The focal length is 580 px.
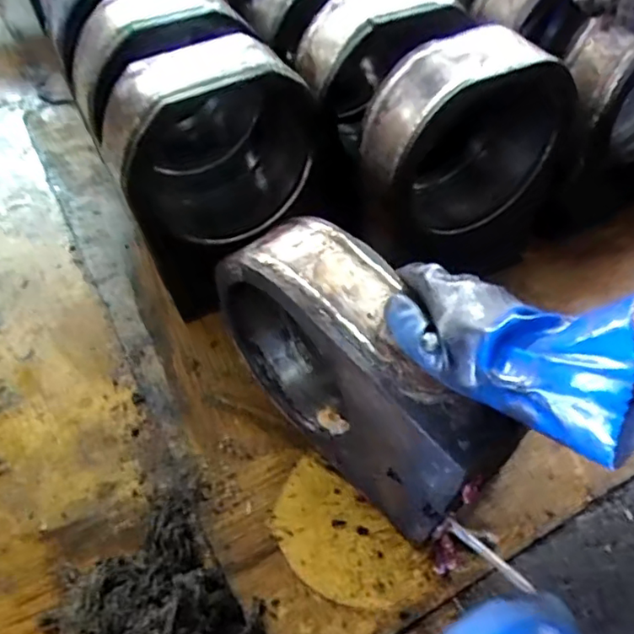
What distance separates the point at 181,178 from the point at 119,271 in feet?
0.566

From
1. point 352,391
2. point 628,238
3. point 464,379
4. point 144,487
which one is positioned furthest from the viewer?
point 628,238

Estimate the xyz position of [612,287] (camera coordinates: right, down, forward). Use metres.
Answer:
(0.414, -0.042, 0.816)

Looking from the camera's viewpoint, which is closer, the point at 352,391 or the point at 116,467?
the point at 352,391

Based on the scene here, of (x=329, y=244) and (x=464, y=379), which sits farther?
(x=329, y=244)

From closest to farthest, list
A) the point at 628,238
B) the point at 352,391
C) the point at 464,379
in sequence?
the point at 464,379 → the point at 352,391 → the point at 628,238

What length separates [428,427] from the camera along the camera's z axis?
0.417m

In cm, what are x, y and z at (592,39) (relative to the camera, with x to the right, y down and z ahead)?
(31.2, -31.5, 66.2)

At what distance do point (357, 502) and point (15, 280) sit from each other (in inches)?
22.52

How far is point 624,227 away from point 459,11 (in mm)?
387

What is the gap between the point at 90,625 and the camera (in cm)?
48.8

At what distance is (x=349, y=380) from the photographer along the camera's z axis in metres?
0.466

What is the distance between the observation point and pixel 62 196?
3.089ft

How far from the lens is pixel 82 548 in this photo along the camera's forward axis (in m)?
0.585

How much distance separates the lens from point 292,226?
0.542 m

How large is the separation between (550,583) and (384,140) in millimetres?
461

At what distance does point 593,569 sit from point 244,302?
43.5 centimetres

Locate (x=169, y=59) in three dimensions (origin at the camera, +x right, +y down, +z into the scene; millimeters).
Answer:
(-143, -250, 567)

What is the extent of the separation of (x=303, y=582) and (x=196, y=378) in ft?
0.878

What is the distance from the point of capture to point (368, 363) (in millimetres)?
439

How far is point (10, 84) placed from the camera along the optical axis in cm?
115.2

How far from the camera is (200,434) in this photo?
2.156 feet

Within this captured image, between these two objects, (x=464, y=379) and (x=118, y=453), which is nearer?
(x=464, y=379)
